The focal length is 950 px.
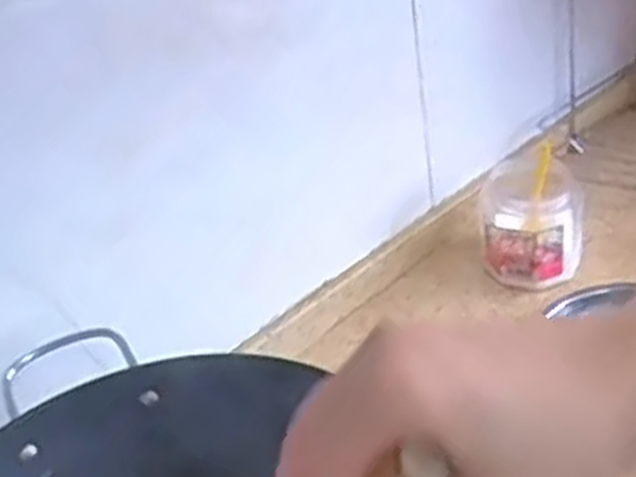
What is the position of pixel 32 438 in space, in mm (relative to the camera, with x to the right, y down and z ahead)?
(-198, 140, 685)

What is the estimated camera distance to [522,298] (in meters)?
1.00

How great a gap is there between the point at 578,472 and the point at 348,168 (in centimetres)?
74.3

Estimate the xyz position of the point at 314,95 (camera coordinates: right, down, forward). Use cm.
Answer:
(-0.3, -14.3, 95.1)

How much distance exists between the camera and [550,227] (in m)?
0.98

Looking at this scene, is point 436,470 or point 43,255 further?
point 43,255

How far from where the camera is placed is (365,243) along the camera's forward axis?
1047 mm

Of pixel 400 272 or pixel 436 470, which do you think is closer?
pixel 436 470

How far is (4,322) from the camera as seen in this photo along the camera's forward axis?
29.93 inches

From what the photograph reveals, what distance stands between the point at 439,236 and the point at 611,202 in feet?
0.70

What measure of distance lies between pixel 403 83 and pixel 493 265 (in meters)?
0.22

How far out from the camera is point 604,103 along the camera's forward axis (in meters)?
1.27

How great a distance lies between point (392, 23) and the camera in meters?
0.95

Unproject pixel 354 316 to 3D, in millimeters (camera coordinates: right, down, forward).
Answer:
(39, 83, 1006)

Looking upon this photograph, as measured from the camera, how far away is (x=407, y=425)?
27.8 centimetres

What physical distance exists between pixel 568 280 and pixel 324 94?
12.73 inches

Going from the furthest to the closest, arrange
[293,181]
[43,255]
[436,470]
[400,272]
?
[400,272]
[293,181]
[43,255]
[436,470]

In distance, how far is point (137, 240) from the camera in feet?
2.76

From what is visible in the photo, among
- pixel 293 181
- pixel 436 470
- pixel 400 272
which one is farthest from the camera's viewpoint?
pixel 400 272

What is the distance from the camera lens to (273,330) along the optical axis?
94.5 centimetres

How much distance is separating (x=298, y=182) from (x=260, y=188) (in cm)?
4.6

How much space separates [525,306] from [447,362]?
73.9cm

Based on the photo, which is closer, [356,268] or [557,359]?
[557,359]
